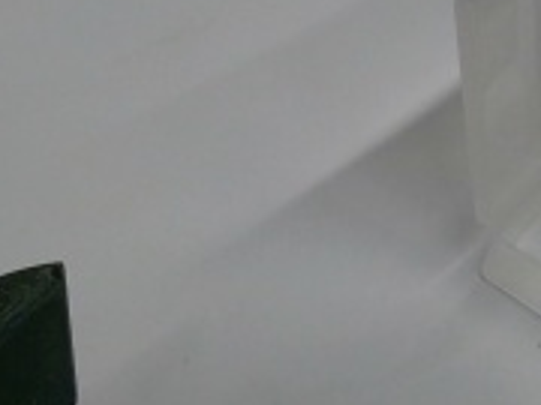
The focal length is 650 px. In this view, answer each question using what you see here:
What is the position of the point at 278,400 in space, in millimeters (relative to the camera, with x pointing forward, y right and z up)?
(177, 2, -55)

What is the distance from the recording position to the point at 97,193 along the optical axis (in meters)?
0.230

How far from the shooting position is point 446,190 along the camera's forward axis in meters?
0.238

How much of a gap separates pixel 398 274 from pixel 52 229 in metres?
0.115

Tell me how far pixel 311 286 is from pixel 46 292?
128 millimetres

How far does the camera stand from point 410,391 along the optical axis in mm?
180

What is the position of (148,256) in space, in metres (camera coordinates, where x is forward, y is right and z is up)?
(0.211, -0.039, -0.018)

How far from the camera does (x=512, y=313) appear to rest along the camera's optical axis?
20.1 centimetres

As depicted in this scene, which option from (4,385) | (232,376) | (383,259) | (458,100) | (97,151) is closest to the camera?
(4,385)

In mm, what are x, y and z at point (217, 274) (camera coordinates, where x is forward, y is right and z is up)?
(207, -17, -23)

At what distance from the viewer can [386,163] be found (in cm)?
24.7

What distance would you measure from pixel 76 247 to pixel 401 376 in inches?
4.35

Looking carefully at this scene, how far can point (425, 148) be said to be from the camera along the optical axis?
0.254m

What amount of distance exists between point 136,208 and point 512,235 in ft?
0.427

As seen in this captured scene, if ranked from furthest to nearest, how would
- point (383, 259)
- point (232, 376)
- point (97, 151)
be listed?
point (97, 151), point (383, 259), point (232, 376)

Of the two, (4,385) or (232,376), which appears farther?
(232,376)

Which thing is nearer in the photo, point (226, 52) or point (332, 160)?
point (332, 160)

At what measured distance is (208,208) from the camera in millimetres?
227

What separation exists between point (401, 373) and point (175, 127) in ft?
0.425

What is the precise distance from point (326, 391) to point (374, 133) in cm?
11.6

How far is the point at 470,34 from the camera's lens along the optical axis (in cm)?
17.1

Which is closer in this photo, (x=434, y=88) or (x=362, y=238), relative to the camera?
(x=362, y=238)

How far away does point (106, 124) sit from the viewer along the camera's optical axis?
0.256m
